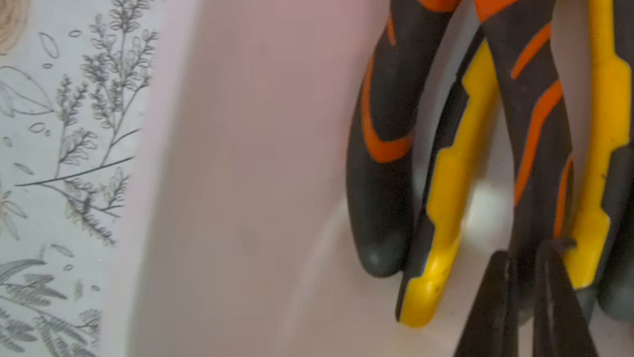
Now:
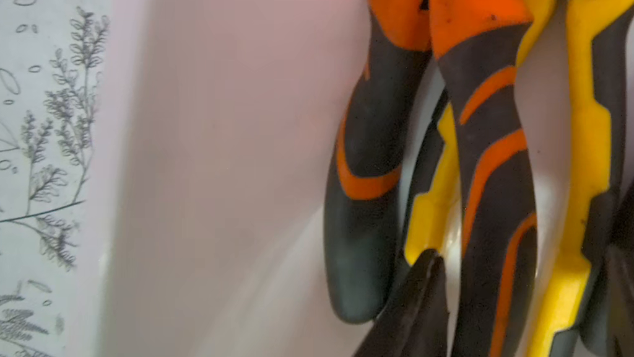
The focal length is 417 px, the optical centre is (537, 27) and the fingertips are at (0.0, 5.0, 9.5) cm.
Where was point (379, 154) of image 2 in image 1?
[403, 115]
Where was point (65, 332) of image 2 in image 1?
[88, 301]
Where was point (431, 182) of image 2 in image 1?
[454, 136]
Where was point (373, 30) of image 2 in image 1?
out of view
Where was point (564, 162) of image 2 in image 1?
[586, 117]
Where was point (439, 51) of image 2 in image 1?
[487, 12]
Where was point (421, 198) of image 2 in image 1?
[445, 153]
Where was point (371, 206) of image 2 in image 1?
[395, 167]
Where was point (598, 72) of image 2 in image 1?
[619, 26]
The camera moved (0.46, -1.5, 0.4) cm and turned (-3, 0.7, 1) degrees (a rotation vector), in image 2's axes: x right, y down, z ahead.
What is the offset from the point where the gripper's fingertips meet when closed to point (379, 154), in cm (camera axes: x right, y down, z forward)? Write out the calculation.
Match in image 1: (403, 115)
Lens distortion: small
With the camera's turn undone = (403, 115) rotated by (3, -0.7, -1) degrees = (400, 95)
Shift in y = 95 - 154 = -59 px
Pixels from centre = 95 - 27 = 68 px
Depth = (focal length * move down - pixels from centre * move ahead) / shift = (417 * (-1.5) - 68 * 0.4) / (-59) = (-625.5 - 27.2) / (-59) = -652.7 / (-59) = 11.1 cm
Right of the camera ~ -4.2 cm
Down from the camera ~ 3.1 cm
From the fingertips = (right, down, depth) - fingertips = (-4.2, 3.1, 11.1) - (0.0, 5.0, 9.5) = (-4.2, -1.9, 1.6) cm
Between the fingers? no
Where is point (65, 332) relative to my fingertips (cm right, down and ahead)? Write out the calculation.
Match in image 1: (88, 301)
Lens distortion: small
With the camera's turn undone = (88, 301) rotated by (3, -0.7, -1) degrees = (96, 282)
Shift in y = 282 - 332 = -50 px
Pixels from centre = 282 - 27 = 255 px
Depth = (focal length * move down - pixels from centre * move ahead) / shift = (417 * (-1.5) - 255 * 0.4) / (-50) = (-625.5 - 102) / (-50) = -727.5 / (-50) = 14.6 cm
Right of the camera ~ -16.7 cm
Down from the camera ~ 10.0 cm
From the fingertips = (right, down, depth) - fingertips = (-16.7, 10.0, 14.6) - (0.0, 5.0, 9.5) = (-16.7, 5.0, 5.1) cm
Between the fingers? no
